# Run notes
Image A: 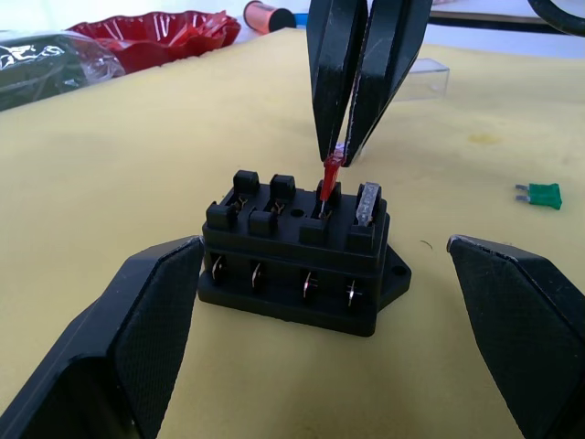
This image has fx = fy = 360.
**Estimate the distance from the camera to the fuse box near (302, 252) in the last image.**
12.1 cm

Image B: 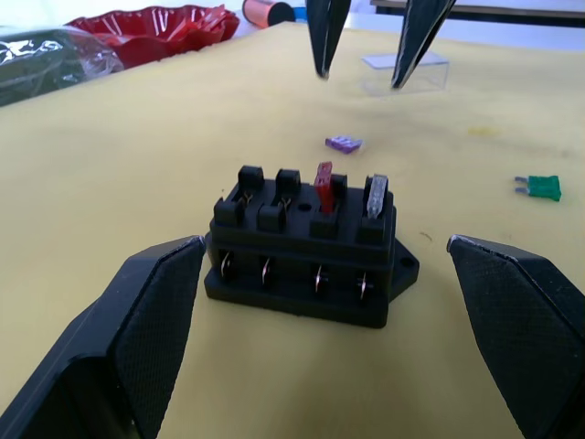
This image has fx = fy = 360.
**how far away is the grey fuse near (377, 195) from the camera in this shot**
12.5 cm

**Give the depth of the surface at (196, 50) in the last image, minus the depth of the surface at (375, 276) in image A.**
35.6 cm

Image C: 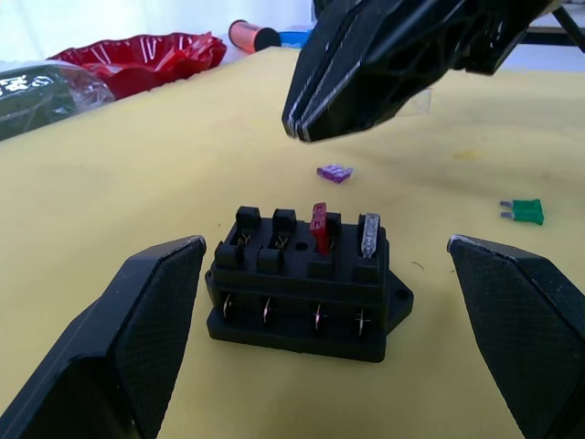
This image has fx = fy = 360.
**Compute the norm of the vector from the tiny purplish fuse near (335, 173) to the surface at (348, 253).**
10.6 cm

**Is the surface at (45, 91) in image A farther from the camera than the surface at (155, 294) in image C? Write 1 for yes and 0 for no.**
1

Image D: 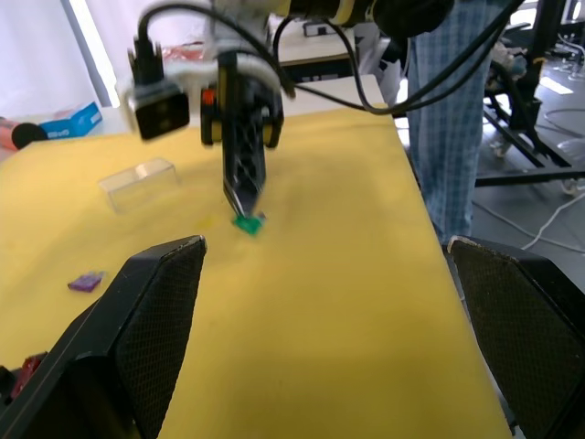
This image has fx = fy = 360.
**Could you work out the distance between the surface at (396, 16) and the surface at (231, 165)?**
16.2 cm

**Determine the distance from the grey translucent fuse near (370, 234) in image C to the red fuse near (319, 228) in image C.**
1.9 cm

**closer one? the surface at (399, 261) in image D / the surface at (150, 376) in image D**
the surface at (150, 376) in image D

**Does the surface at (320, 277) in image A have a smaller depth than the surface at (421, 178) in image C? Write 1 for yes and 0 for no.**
1

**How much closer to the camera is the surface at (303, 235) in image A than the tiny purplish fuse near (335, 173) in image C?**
11.1 cm

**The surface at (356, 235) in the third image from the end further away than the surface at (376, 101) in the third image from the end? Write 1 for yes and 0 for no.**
0

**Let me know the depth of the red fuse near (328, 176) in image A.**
13.0 cm

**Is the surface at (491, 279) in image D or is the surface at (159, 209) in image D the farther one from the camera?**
the surface at (159, 209) in image D

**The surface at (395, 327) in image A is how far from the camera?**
12.7 cm

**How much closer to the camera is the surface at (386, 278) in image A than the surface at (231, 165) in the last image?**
12.1 cm

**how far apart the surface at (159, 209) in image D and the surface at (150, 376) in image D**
26.2 cm

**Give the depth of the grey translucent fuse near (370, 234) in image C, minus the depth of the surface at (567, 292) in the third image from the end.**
6.3 cm

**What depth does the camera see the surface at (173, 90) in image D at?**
24.9 cm

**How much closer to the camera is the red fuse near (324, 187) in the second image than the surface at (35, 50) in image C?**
49.1 cm

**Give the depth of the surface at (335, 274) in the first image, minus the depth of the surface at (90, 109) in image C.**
-27.5 cm

